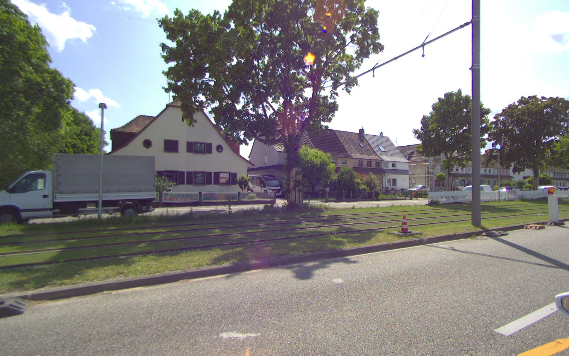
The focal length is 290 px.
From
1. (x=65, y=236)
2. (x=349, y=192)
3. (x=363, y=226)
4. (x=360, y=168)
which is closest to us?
(x=65, y=236)

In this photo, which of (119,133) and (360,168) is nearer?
(119,133)

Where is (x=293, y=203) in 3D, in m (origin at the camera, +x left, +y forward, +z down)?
(-0.42, 17.55, 1.33)

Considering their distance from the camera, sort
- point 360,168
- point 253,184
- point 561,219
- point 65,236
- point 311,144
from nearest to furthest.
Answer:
point 65,236 < point 561,219 < point 253,184 < point 311,144 < point 360,168

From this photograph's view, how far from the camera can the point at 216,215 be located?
1333cm

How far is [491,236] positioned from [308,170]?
25852mm

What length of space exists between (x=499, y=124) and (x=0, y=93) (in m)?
47.2

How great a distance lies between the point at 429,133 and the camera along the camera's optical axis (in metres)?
25.9

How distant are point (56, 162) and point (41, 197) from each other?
142 centimetres

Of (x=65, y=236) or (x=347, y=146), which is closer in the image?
(x=65, y=236)

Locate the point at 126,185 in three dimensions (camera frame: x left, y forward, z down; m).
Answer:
(7.11, 12.98, 0.25)

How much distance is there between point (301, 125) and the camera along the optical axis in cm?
1847

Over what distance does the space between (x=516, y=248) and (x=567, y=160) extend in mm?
49031

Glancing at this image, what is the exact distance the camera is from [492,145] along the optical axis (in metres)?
37.9

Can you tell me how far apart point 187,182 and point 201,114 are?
6.45m

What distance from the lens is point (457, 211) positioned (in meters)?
16.4

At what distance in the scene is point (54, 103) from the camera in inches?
481

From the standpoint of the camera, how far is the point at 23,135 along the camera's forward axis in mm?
16907

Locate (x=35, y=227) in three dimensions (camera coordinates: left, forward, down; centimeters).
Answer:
(855, 994, 154)

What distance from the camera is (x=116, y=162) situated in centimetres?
1285

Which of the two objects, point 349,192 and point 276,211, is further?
point 349,192

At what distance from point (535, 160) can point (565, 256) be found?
42.0m

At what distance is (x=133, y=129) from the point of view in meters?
27.2
